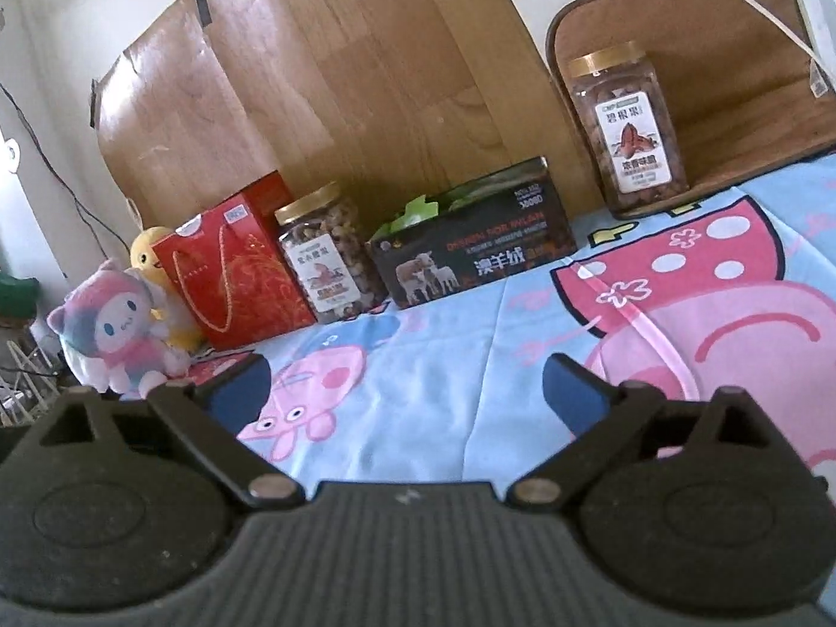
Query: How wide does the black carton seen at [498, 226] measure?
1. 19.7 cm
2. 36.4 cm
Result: 1
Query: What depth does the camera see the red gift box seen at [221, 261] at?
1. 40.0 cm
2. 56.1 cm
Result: 2
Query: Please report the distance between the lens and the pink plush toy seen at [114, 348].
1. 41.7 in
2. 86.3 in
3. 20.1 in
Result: 3
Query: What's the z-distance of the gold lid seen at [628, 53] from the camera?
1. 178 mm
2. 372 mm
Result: 2
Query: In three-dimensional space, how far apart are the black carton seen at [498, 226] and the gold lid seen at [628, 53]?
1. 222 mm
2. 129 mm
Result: 1
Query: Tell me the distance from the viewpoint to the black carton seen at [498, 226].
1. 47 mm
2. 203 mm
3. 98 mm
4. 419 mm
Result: 4
